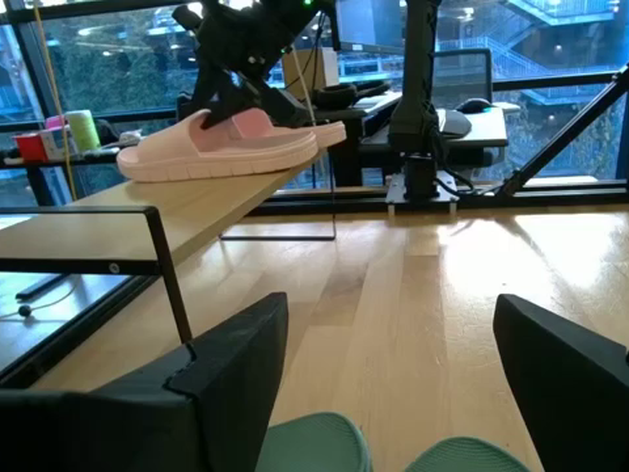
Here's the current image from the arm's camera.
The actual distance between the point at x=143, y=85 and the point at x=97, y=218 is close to 285.7 cm.
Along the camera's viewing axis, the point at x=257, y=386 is 8.3 cm out.
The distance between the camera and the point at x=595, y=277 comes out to 46.0 cm.
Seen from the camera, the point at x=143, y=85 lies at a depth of 287.9 cm.
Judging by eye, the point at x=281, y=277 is 56.4 cm from the camera.
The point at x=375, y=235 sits 66.7 cm from the camera.
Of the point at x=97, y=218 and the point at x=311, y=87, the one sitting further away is the point at x=311, y=87.
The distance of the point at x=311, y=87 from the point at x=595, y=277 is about 95.4 cm.
